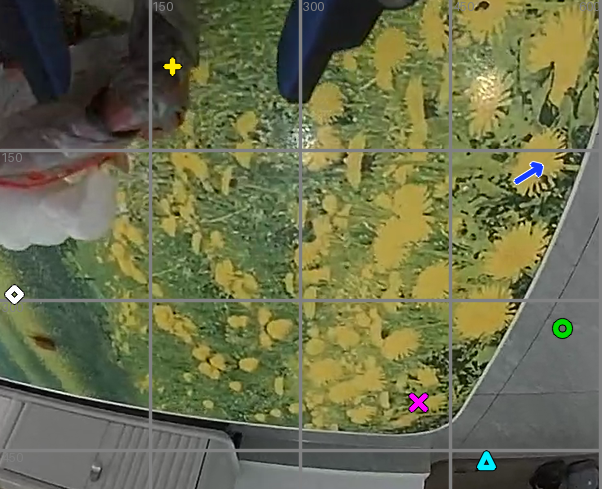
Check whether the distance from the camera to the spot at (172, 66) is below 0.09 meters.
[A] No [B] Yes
A
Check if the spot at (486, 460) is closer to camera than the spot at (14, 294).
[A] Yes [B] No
B
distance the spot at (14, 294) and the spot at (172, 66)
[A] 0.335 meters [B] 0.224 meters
B
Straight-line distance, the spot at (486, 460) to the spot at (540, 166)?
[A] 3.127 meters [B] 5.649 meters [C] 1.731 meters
C
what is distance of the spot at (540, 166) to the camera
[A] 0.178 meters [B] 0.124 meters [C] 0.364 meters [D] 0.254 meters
A
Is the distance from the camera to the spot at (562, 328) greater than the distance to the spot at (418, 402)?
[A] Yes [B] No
A
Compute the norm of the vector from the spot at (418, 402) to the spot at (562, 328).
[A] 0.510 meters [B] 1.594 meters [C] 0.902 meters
C
